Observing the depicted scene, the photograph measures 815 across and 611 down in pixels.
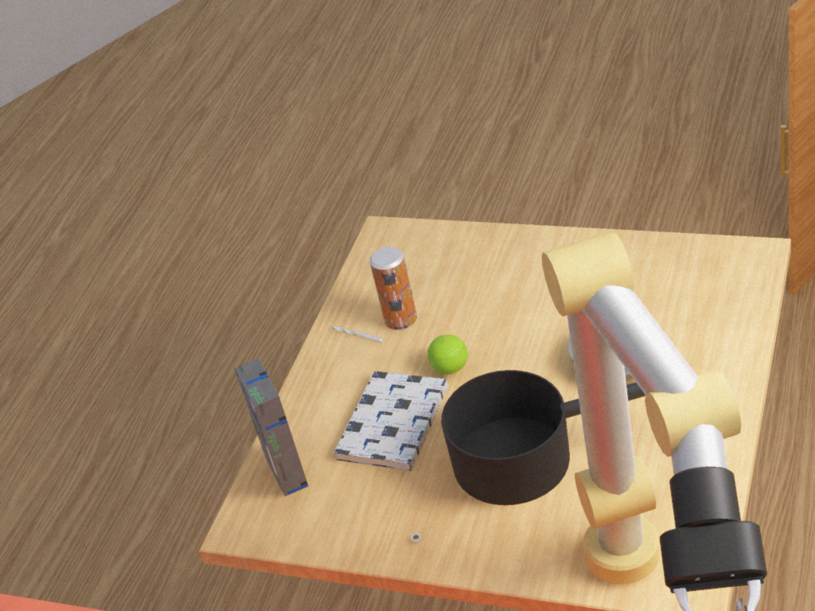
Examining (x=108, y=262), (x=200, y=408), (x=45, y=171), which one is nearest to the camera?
(x=200, y=408)

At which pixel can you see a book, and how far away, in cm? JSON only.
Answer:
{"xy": [391, 420], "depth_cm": 208.7}

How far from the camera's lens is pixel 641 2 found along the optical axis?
4.179 meters

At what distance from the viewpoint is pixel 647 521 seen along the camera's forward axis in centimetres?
184.1

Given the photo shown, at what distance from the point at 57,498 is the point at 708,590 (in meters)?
1.700

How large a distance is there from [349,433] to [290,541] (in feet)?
0.637

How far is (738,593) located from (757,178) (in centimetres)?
124.0

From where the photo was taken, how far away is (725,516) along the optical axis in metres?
1.445

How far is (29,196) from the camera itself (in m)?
3.969

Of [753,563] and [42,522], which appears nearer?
[753,563]

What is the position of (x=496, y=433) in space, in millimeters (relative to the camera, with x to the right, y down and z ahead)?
(127, 183, 2048)

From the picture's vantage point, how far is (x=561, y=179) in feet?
11.817

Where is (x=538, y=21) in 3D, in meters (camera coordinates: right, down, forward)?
(0.385, -0.836, 4.201)

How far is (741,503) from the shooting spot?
1881 millimetres

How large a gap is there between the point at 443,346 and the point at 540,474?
294 millimetres

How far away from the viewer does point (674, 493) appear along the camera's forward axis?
1479 mm

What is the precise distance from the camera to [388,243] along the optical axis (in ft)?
7.975

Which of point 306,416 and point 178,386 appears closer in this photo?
point 306,416
